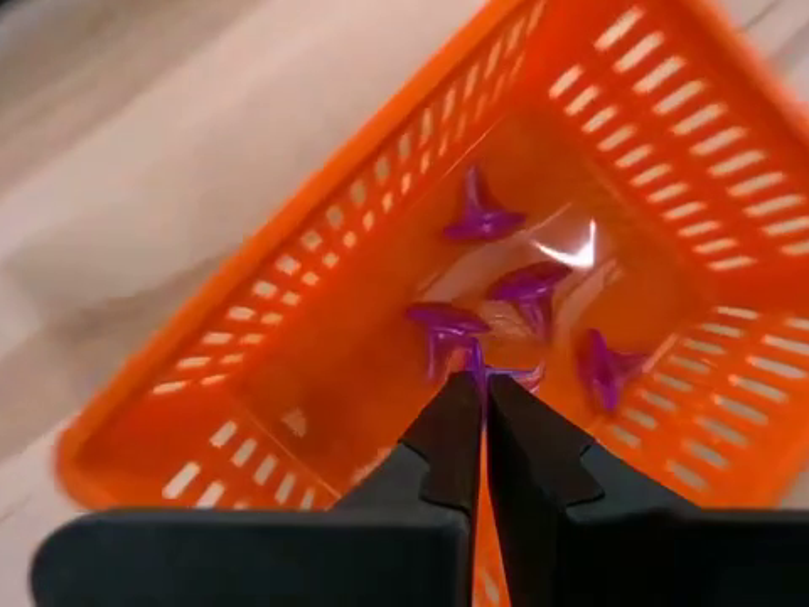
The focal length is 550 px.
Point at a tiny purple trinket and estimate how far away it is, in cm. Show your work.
Pixel: (486, 221)
Edge pixels: (454, 238), (493, 199)
Size in pixels = sqrt((493 - 454)^2 + (238 - 199)^2) = 55 px
Actual size: about 1.6 cm
Depth = focal length * actual size / size in pixels = 550 * 1.6 / 55 = 16.0 cm
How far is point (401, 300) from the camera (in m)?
0.156
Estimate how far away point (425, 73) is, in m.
0.100
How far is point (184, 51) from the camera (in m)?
0.147
